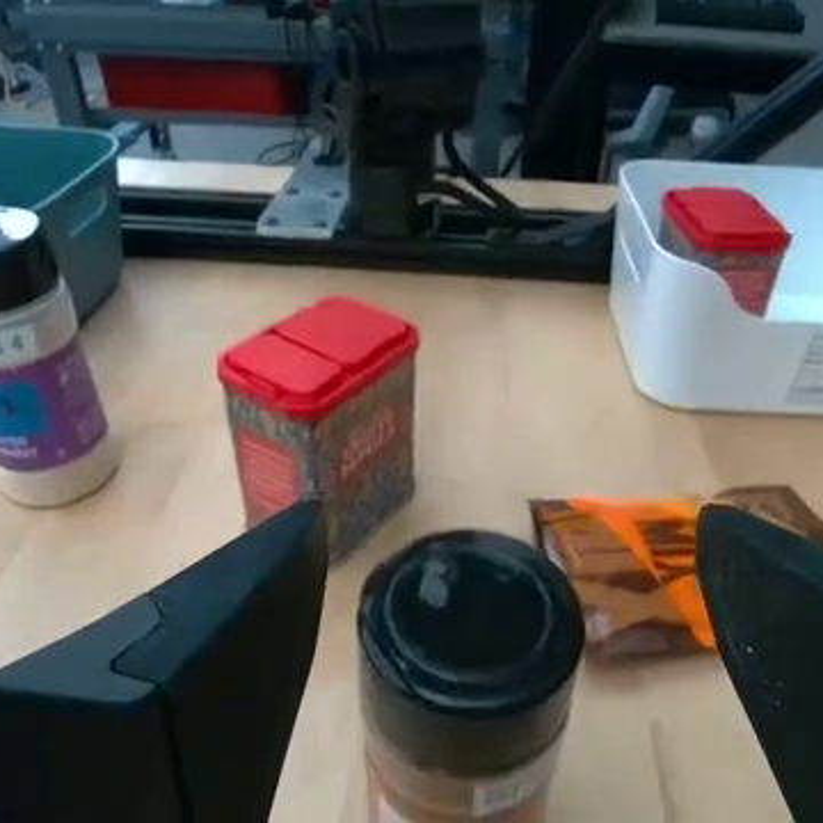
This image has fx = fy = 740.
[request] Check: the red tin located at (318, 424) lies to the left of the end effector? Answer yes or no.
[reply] Yes
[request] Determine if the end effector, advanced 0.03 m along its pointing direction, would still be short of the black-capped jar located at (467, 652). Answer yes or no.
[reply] No
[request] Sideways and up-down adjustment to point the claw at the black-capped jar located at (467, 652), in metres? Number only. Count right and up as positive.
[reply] -0.006, -0.030
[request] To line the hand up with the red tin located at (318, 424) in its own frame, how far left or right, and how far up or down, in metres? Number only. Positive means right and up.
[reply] -0.051, -0.028
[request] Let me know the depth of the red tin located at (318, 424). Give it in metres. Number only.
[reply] 0.241
